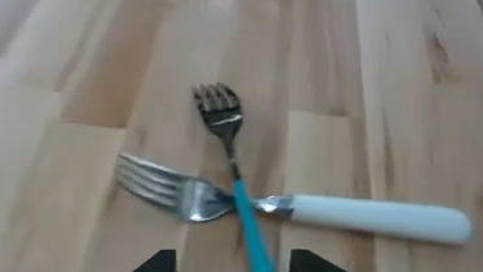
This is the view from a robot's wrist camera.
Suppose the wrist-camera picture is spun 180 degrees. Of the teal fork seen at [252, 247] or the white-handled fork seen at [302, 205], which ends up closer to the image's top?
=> the teal fork
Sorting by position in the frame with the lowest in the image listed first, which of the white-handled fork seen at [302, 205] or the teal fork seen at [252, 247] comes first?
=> the teal fork
